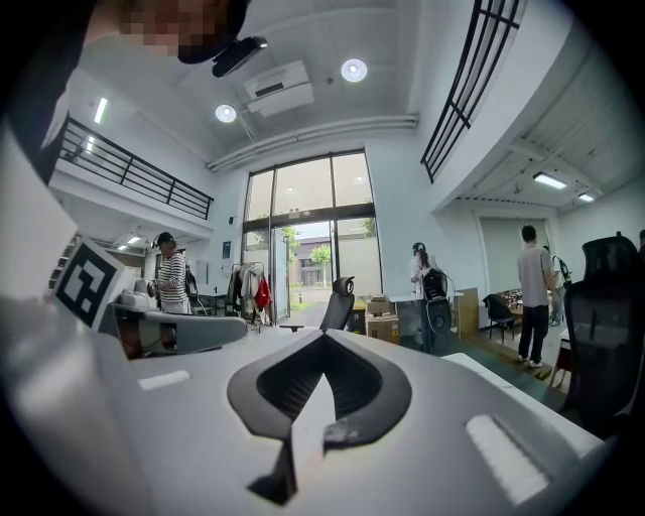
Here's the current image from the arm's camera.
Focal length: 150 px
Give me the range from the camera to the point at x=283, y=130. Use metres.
3.25 m

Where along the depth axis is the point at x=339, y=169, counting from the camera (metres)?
3.42 m

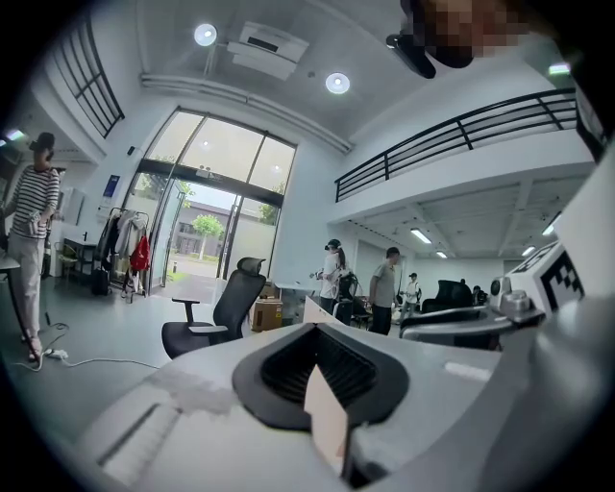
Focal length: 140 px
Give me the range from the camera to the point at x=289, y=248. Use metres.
3.03 m

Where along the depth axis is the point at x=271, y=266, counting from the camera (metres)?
2.95 m

